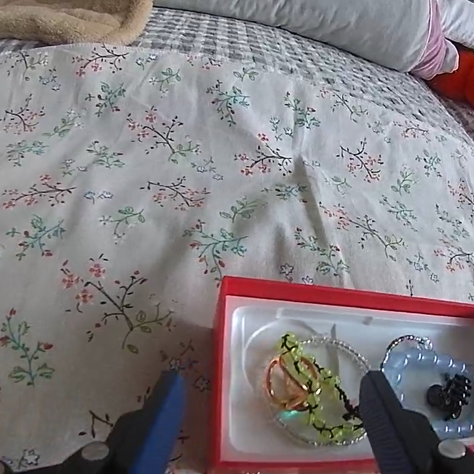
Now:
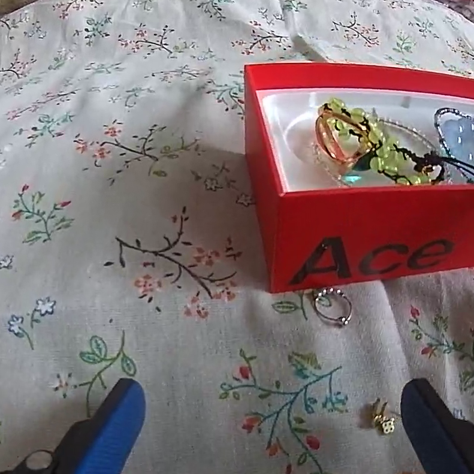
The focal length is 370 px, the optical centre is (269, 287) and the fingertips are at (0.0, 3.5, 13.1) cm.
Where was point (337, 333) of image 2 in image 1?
out of view
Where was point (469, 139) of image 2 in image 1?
[413, 365]
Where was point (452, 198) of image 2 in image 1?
[357, 464]
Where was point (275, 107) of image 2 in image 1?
[243, 317]
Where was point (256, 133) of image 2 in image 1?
[219, 344]
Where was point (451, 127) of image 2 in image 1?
[397, 361]
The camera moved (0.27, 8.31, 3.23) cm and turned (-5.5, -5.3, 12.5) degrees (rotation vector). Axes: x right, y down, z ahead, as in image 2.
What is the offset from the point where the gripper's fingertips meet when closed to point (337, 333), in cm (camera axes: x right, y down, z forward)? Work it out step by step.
Match in image 1: out of view, so can't triangulate
Depth ≈ 14.2 cm
Right of the camera = (x - centre x) · depth / focal length = (337 - 269) · 14.2 / 370 = 2.6 cm
Down from the camera = (y - centre y) · depth / focal length = (333 - 287) · 14.2 / 370 = 1.8 cm
From the fingertips = (right, down, depth) - fingertips = (2.6, 1.8, 14.2) - (0.0, 3.5, 13.1) = (2.6, -1.7, 1.1) cm
Would closing now pinch that exact spot? no
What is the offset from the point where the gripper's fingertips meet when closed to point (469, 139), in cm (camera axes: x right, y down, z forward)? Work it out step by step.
Match in image 1: (413, 365)
Lens distortion: too large to triangulate
Depth ≈ 15.5 cm
Right of the camera ≈ 10.0 cm
Down from the camera ≈ -7.4 cm
From the fingertips = (right, down, depth) - fingertips = (10.0, -7.4, 15.5) - (0.0, 3.5, 13.1) = (10.0, -10.9, 2.4) cm
Would closing now pinch that exact spot? no
